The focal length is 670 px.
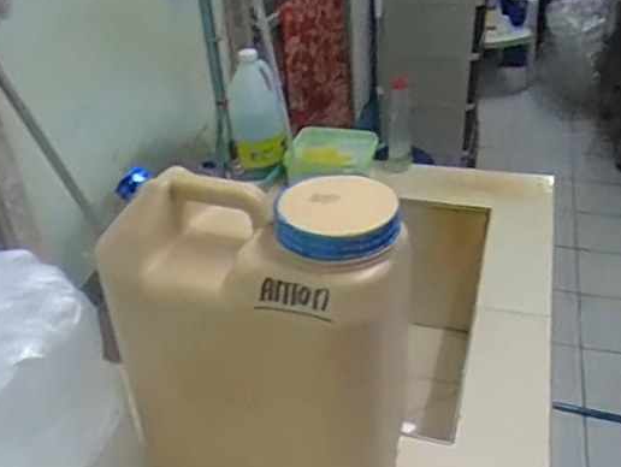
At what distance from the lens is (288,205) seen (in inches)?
24.88

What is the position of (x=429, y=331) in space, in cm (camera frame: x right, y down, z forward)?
(29.4, 24.3, 165.8)

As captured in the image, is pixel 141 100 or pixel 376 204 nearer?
pixel 376 204

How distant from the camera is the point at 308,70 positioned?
211.5cm

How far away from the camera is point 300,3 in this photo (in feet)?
6.47

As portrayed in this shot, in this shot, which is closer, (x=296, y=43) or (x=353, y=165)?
(x=353, y=165)

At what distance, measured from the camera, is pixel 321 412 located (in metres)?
0.70

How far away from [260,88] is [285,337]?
3.295 ft

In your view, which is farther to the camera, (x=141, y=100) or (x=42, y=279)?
(x=141, y=100)

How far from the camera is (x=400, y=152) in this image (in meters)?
1.66

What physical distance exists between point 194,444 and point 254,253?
0.29m

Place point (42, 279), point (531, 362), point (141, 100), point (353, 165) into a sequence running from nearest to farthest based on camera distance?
point (42, 279), point (531, 362), point (141, 100), point (353, 165)

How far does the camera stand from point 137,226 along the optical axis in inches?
26.94

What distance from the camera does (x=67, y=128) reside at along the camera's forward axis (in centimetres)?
128.8

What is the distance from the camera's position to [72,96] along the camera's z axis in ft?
4.13

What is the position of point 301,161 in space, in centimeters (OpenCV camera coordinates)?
(-2.2, -17.5, 164.5)

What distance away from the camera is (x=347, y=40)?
8.350 ft

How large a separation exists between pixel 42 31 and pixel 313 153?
0.68 metres

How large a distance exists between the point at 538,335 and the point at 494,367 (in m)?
0.10

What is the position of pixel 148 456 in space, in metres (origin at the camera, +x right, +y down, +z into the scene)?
(-0.205, 0.283, 0.847)

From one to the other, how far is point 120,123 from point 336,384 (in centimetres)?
85.3

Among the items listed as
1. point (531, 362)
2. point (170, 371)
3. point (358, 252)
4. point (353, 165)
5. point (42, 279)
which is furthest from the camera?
point (353, 165)

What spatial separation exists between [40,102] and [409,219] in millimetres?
831
